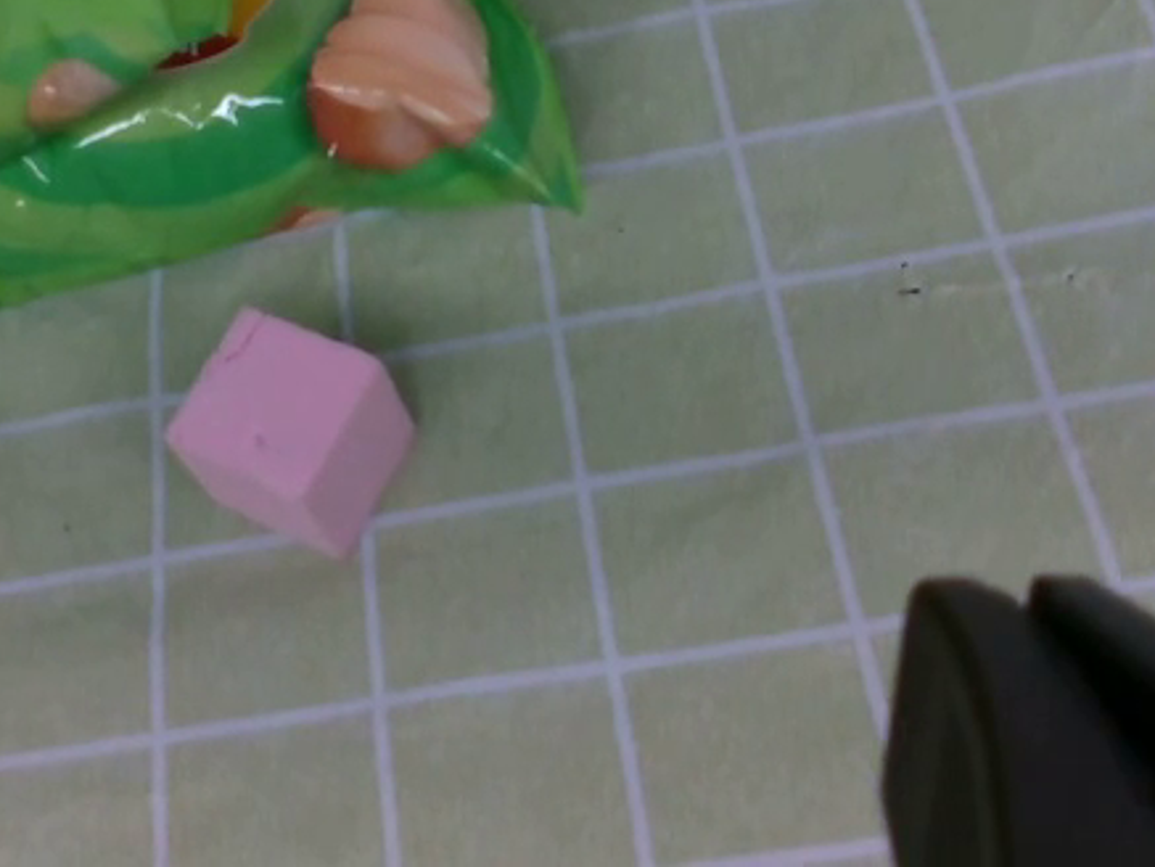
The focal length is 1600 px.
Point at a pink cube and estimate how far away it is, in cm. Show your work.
Pixel: (294, 429)
Edge pixels: (199, 381), (393, 478)
Span in the image = sqrt((393 - 199)**2 + (478 - 381)**2) = 217 px
True span ~ 4.8 cm
Distance from the camera = focal length * true span / span in the image = 1600 * 4.8 / 217 = 35.4 cm
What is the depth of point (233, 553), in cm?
35.3
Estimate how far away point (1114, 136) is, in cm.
35.6
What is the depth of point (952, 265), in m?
0.35
